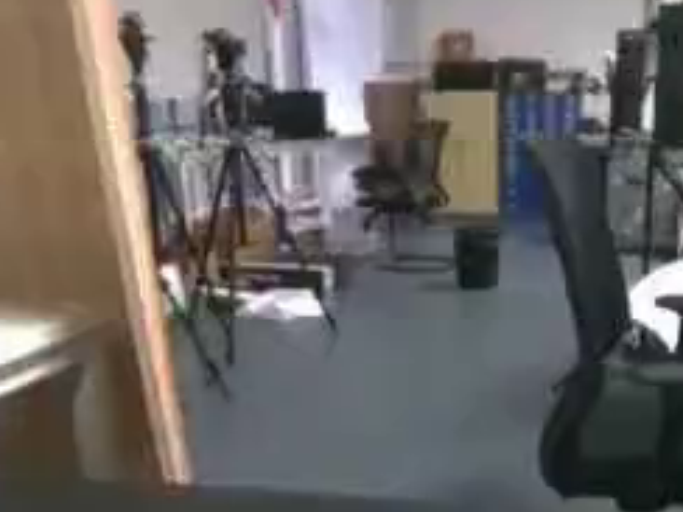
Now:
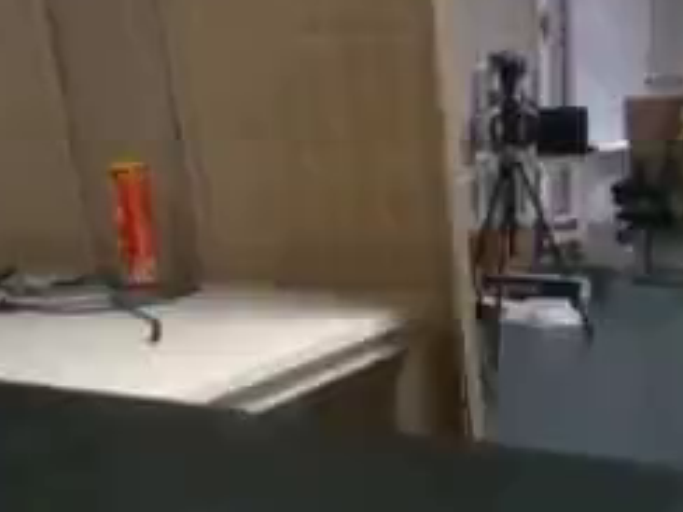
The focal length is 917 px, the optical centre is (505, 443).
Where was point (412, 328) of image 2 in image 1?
[83, 340]
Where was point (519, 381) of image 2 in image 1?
[256, 381]
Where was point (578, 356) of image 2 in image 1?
[320, 350]
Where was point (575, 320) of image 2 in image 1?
[316, 311]
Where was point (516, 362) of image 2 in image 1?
[254, 359]
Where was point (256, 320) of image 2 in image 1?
out of view
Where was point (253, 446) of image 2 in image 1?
out of view
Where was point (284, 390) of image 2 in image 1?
out of view
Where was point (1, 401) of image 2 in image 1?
out of view
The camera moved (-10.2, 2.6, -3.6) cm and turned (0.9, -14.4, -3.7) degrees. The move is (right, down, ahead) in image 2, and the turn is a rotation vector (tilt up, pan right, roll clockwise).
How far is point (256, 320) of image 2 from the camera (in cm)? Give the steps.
Same point in image 1: out of view, so can't triangulate
Depth by eye: about 133.5 cm
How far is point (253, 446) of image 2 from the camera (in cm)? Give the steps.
Same point in image 1: out of view, so can't triangulate
Depth by eye: about 78.5 cm
